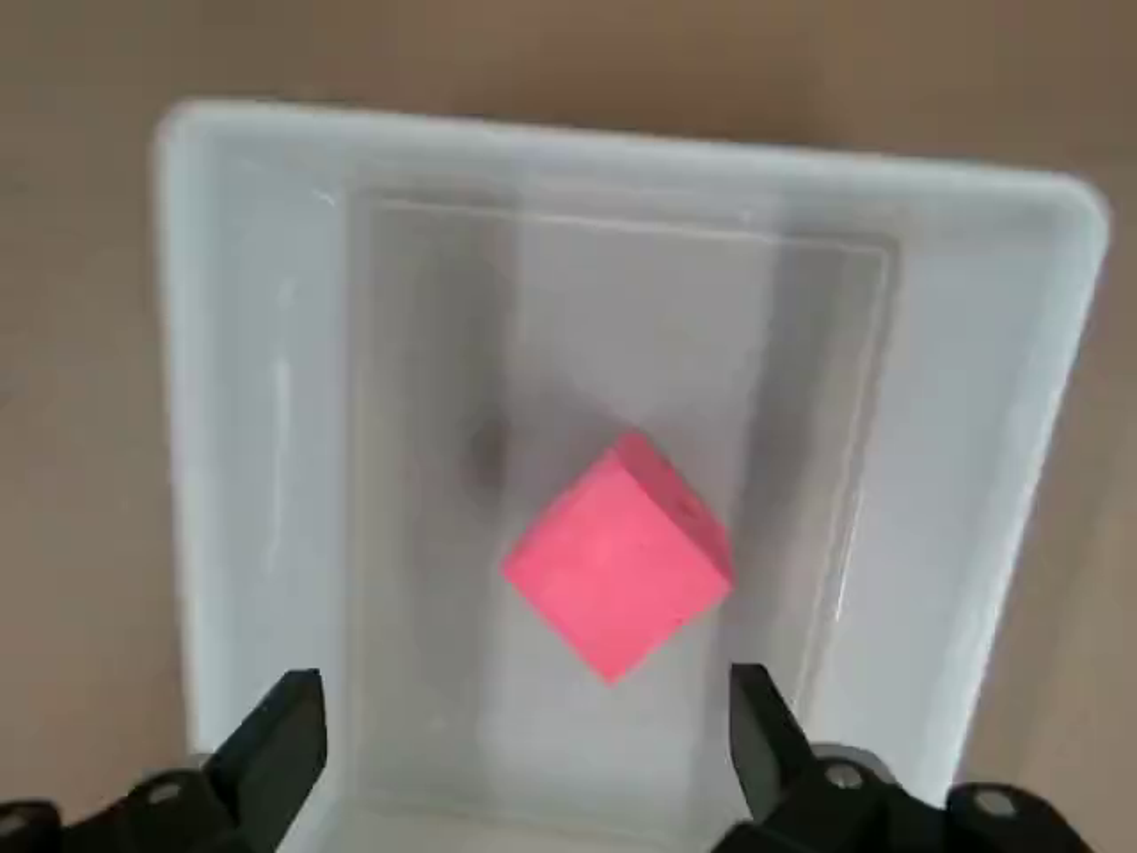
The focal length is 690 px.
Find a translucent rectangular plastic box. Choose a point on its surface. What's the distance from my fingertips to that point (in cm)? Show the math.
Where the fingertips would meet: pixel (533, 670), depth ≈ 15.6 cm
Translucent rectangular plastic box: pixel (423, 311), depth ≈ 28.1 cm
Ahead = object depth - fingertip depth = 28.1 - 15.6 = 12.5 cm
Right of the fingertips ≈ -5.2 cm
Down from the fingertips ≈ -10.3 cm
Total distance = √(ahead² + right² + down²) = √(12.5² + (-5.2)² + (-10.3)²) = 17.0 cm
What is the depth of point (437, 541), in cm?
30.6
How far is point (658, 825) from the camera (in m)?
0.33
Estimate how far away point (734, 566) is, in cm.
29.5
